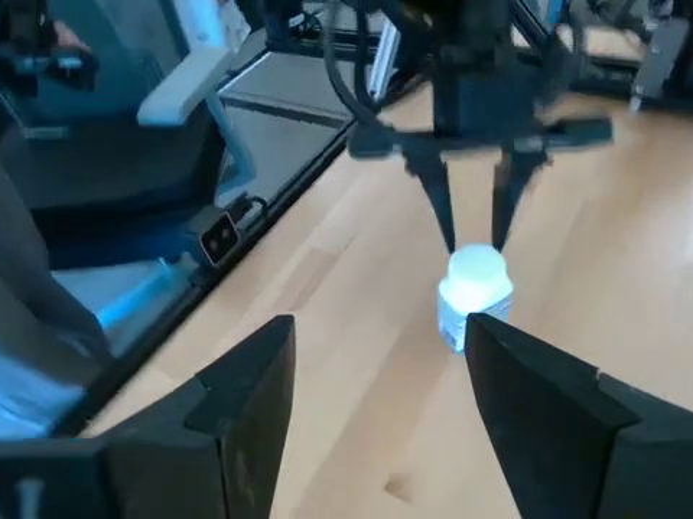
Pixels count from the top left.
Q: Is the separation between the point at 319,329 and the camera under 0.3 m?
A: No
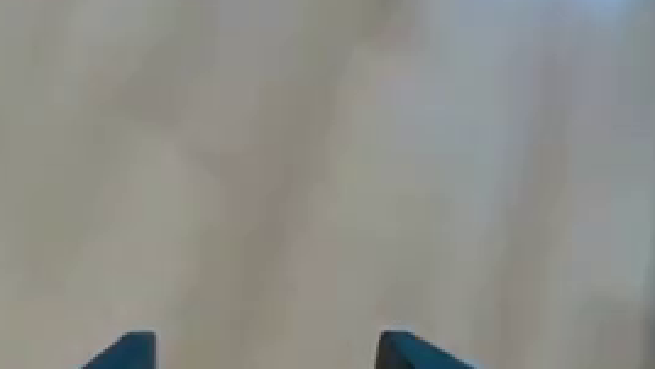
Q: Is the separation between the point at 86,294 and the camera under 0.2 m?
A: No
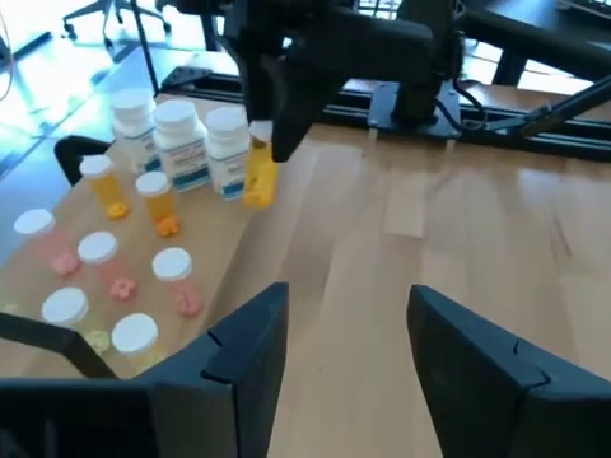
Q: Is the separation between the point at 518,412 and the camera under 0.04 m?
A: No
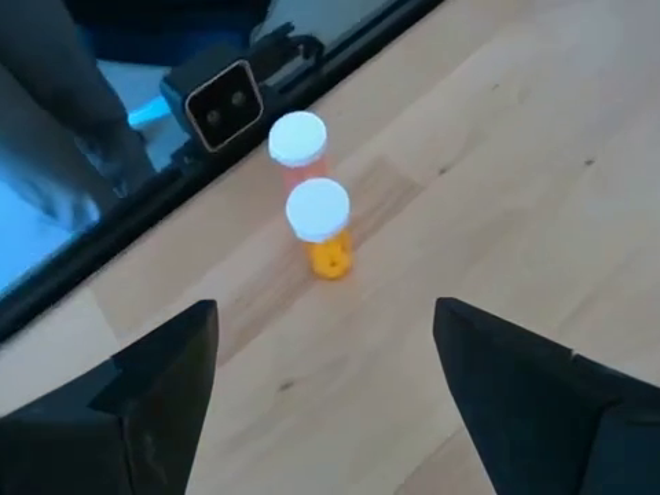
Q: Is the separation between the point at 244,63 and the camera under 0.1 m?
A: No
